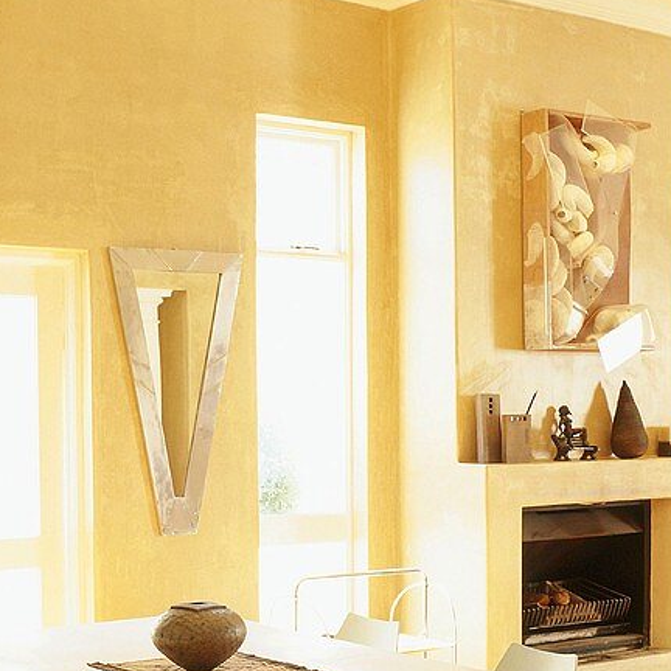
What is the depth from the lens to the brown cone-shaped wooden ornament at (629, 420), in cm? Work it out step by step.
Edge pixels: (626, 380), (626, 460)
Physical size across the view ~ 36.3 cm
Apparent size = 460 - 380 = 80 px
Focal length ~ 1410 px
Distance from the camera = focal length * physical size / apparent size = 1410 * 36.3 / 80 = 639.8 cm
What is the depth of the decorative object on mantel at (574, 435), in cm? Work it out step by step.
Edge pixels: (566, 405), (566, 462)
Physical size across the view ~ 25.3 cm
Apparent size = 462 - 405 = 57 px
Distance from the camera = focal length * physical size / apparent size = 1410 * 25.3 / 57 = 625.8 cm
